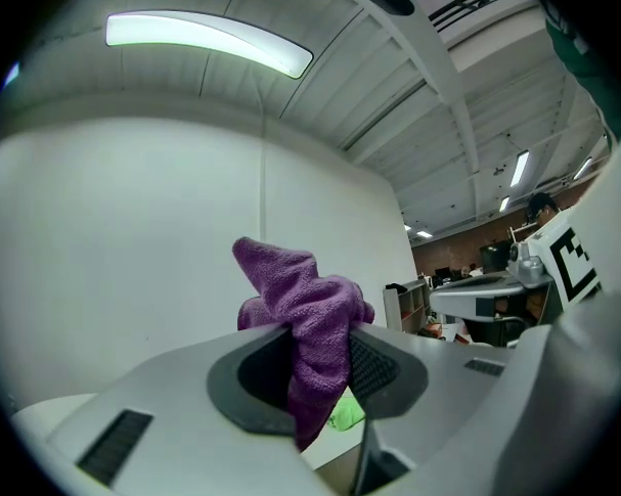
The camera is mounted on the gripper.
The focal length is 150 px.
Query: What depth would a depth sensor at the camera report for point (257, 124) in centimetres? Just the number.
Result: 92.3
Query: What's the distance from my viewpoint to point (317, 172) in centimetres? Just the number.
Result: 113.1
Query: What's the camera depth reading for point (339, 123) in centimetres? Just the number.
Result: 119.8
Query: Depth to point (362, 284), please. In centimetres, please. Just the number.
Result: 106.8
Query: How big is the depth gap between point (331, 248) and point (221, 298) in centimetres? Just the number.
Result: 42.2
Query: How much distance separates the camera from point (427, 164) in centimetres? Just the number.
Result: 171.0
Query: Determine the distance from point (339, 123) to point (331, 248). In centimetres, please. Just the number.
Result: 119.7
